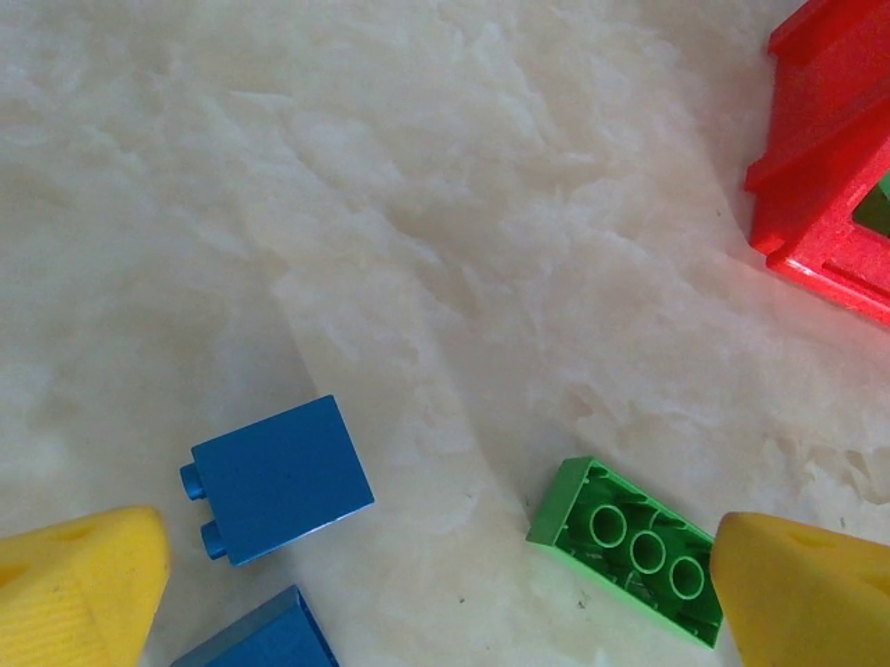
Would the green lego located at (594, 520) survive a crop that discards everything to the left of the gripper?
A. no B. yes
Answer: B. yes
Someone behind the camera is looking at the green lego located at (594, 520). Which way should they turn their head to see the blue brick located at (280, 478), right or left?
A. right B. left
Answer: B. left
